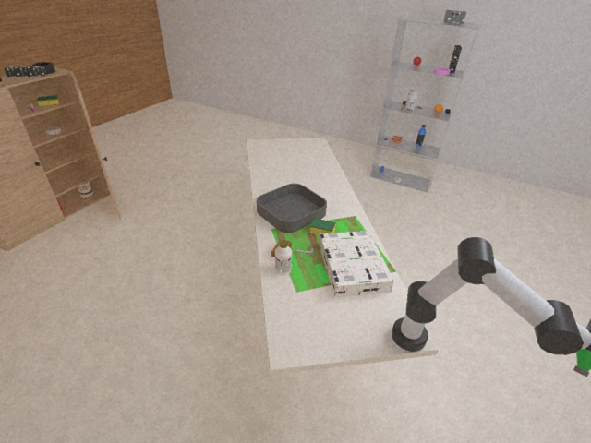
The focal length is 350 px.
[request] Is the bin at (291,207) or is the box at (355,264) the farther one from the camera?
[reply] bin
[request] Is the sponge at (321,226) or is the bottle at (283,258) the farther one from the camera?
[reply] sponge
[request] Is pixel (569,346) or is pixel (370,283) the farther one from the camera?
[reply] pixel (370,283)
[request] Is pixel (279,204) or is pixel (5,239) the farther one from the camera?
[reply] pixel (5,239)
